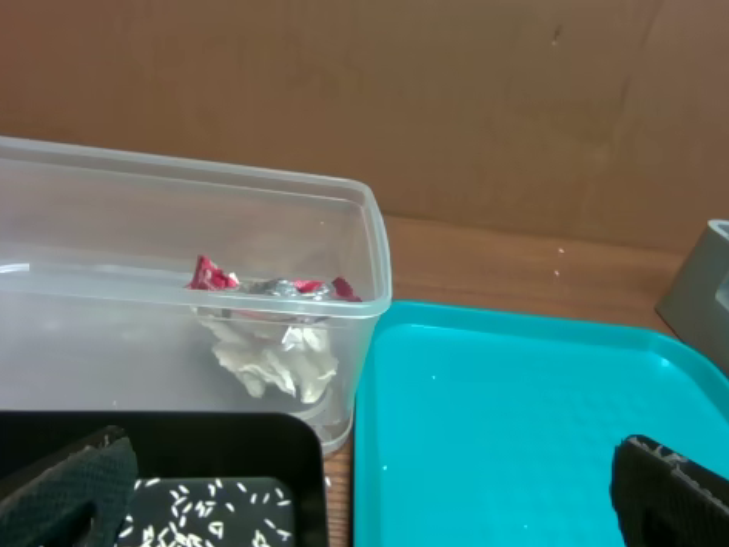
Am I to the right of the teal tray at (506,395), meaning I should slide left? Return a boolean.

False

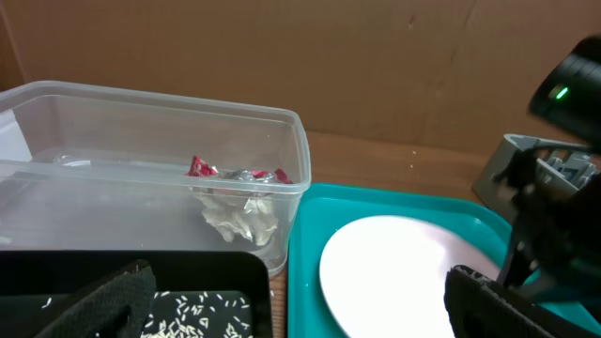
Am I to the right of the teal tray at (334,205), meaning I should slide left? Return a boolean.

False

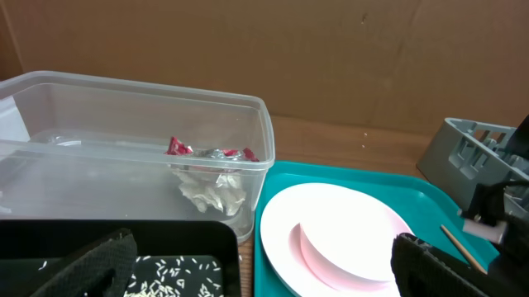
Am I to the right of the pink plate at (282,214), meaning I should slide left? Return a boolean.

False

